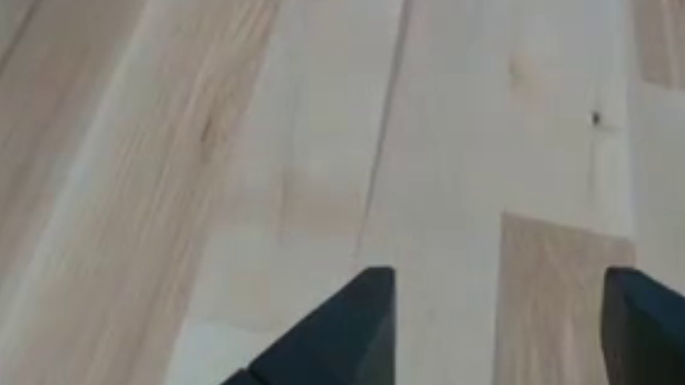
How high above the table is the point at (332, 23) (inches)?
0.0 in
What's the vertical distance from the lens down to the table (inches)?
8.2 in
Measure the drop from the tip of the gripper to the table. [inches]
4.4 in
